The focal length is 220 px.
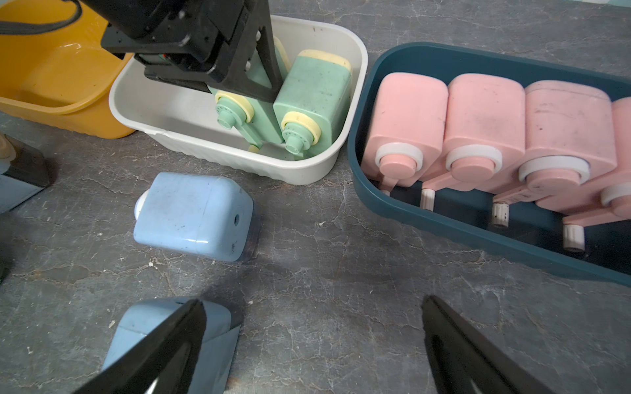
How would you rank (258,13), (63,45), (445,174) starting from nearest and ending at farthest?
(258,13)
(445,174)
(63,45)

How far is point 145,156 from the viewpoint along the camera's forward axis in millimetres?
272

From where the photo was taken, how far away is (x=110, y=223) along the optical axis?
0.794ft

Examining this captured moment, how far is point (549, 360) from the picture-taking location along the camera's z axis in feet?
0.568

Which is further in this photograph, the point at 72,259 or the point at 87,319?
the point at 72,259

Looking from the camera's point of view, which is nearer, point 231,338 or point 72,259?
point 231,338

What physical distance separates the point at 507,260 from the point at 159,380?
26.4cm

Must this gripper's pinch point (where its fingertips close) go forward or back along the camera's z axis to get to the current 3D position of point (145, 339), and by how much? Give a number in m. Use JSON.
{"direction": "back", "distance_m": 0.022}

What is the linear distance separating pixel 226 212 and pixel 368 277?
0.449 feet

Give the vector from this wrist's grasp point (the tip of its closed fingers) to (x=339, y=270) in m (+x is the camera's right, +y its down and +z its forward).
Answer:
(0.027, 0.019, 0.113)

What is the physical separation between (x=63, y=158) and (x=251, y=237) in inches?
10.81

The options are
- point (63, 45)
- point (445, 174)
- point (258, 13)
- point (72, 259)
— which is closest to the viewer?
point (258, 13)

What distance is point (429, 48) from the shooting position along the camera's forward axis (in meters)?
0.215

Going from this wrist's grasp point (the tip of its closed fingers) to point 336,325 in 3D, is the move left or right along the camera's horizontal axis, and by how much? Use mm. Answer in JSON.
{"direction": "right", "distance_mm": 21}

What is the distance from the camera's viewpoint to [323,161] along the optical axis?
0.602ft

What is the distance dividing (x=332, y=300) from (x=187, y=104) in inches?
11.35

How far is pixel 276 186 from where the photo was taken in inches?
9.58

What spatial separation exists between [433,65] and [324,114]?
0.143 m

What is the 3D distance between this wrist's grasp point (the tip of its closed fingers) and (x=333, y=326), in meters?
0.115

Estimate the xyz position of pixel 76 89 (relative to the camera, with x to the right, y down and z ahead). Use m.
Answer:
(-0.340, -0.137, 0.319)

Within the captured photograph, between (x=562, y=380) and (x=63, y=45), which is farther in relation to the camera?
(x=63, y=45)

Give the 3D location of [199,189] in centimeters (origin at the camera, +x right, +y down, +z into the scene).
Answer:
(-8.0, -0.1, 15.9)

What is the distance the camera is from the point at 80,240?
237 millimetres

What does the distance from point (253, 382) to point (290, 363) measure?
33 millimetres

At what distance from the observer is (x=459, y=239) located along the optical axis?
19.0 centimetres

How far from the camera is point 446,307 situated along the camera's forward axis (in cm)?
8.3

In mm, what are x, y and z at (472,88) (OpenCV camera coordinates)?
(126, -74, 171)
